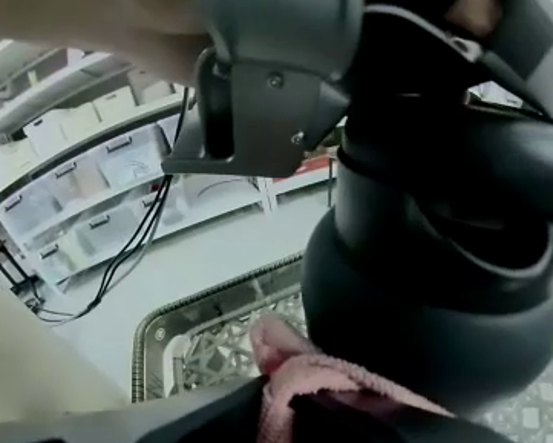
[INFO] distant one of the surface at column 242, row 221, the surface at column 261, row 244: the surface at column 242, row 221
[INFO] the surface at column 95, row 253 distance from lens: 1.5 meters
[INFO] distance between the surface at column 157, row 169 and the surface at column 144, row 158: 0.1 meters
